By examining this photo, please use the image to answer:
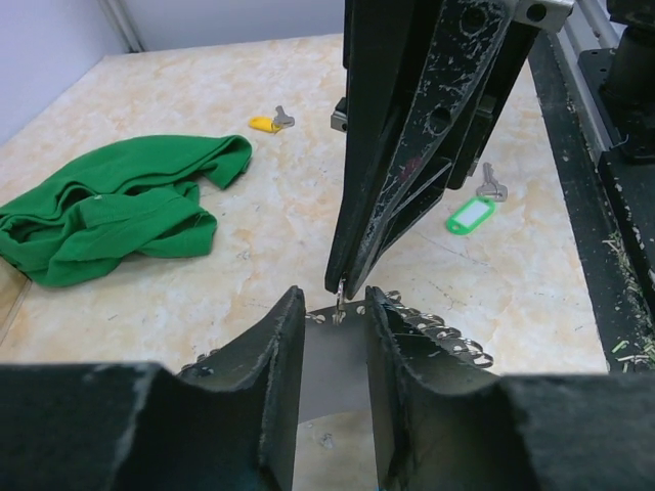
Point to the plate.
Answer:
(333, 357)

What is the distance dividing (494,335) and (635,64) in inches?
11.44

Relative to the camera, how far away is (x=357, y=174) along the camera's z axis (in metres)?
0.157

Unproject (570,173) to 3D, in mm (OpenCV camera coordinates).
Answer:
(224, -69, 374)

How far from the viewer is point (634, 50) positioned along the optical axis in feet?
1.155

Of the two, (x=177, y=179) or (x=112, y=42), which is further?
(x=112, y=42)

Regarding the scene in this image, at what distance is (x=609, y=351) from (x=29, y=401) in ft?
1.033

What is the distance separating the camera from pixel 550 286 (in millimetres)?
282

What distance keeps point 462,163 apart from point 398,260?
0.457 feet

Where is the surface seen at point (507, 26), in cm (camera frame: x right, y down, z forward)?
(5.4, -6.9, 12.4)

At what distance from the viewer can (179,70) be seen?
0.632 metres

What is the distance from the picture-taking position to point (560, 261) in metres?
0.295

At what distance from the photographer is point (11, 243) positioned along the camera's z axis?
32.3cm

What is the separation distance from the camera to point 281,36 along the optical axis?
0.713 m

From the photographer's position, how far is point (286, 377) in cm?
9.2

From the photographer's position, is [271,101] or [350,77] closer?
[350,77]

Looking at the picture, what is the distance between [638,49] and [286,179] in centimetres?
33.9

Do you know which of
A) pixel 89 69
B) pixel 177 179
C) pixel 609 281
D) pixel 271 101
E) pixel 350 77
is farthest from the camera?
pixel 89 69
